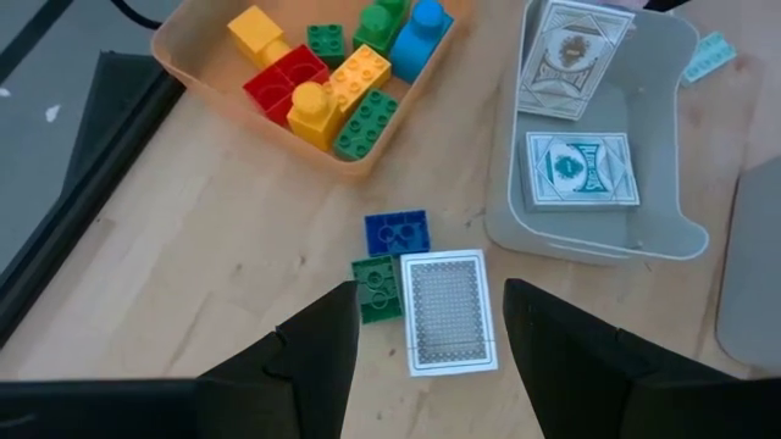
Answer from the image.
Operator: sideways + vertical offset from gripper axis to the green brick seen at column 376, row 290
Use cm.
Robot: 2.3 left, 9.2 down
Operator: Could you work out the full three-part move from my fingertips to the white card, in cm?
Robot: 3.3 right, 10.8 down, 16.4 forward
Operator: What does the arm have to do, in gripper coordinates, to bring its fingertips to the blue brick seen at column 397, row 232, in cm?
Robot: 0.8 left, 5.8 down, 19.4 forward
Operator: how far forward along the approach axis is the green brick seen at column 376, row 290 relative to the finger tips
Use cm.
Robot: 16.4
